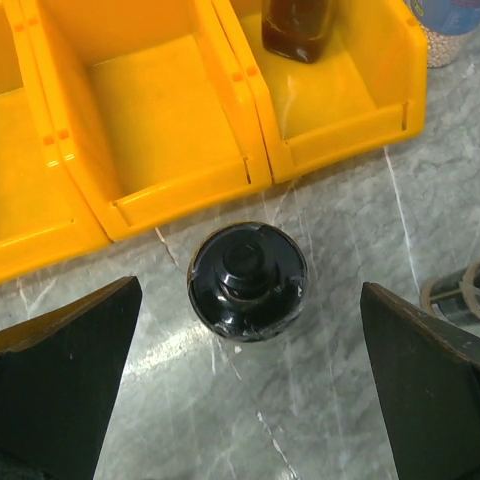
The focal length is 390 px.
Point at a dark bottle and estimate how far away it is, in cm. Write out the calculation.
Pixel: (297, 25)
Edges: (262, 31), (329, 31)
Apparent span = 329 − 262 = 67 px
Actual span ≈ 5.4 cm
Distance = focal length × actual span ÷ apparent span = 390 × 5.4 ÷ 67 = 31.4 cm
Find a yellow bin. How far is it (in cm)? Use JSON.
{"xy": [332, 109], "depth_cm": 32.6}
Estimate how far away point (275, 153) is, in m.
0.266
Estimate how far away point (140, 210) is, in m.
0.263
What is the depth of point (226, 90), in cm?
26.9
